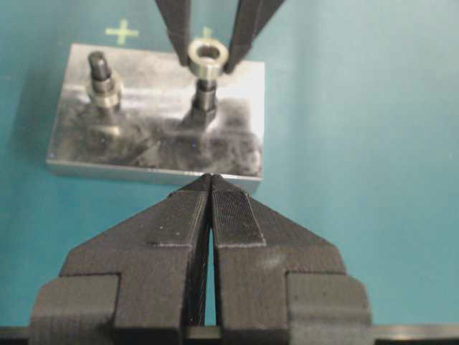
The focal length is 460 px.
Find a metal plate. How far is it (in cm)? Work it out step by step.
Pixel: (142, 141)
Opposite edges: (58, 108), (263, 126)
Apparent size = sqrt((263 - 58)^2 + (126 - 108)^2) = 206 px
Actual size: about 14.9 cm
Distance = focal length * actual size / apparent size = 460 * 14.9 / 206 = 33.3 cm
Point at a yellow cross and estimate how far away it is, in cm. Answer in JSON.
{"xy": [123, 32], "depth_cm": 38.8}
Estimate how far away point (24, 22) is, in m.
0.38
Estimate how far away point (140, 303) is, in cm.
7.3
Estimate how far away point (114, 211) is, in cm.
32.6
